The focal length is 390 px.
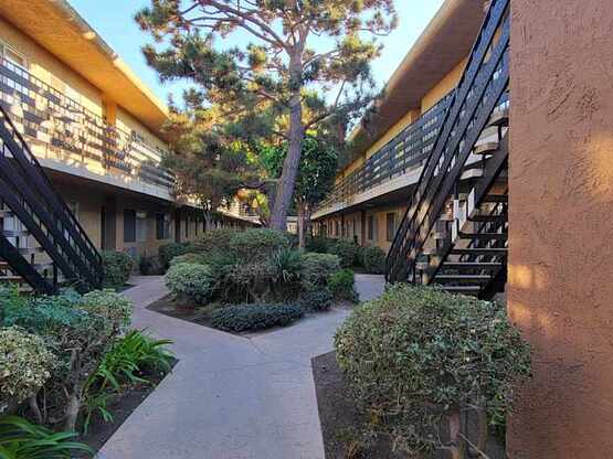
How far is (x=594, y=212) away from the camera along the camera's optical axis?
231cm

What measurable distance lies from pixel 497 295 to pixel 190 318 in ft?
19.8

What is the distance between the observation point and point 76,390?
3.28 metres

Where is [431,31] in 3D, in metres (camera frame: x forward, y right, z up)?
(9.82, 3.14, 4.99)

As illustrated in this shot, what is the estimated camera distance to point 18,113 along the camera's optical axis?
7945 millimetres

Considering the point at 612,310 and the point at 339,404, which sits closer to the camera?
the point at 612,310

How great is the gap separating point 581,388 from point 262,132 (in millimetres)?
10849

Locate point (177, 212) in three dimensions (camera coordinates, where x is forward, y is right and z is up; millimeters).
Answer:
(23432, -7750, 1029)

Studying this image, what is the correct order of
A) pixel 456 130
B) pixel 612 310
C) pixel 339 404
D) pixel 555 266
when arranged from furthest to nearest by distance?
pixel 456 130 > pixel 339 404 > pixel 555 266 > pixel 612 310

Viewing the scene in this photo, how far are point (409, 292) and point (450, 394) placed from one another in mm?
1135

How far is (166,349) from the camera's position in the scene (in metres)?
5.59

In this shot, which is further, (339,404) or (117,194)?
(117,194)

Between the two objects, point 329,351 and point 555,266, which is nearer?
point 555,266

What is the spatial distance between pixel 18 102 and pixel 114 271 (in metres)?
5.02

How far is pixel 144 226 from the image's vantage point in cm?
1839

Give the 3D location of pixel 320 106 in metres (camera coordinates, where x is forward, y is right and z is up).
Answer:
(11.81, 0.43, 3.73)

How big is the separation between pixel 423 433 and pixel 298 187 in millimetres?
16268

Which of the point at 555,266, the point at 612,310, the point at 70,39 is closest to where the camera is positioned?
the point at 612,310

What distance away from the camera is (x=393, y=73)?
13081 mm

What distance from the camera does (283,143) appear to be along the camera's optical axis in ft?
57.2

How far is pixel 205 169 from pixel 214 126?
1.55 m

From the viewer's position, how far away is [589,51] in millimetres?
2380

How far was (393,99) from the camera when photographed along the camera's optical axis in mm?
15011
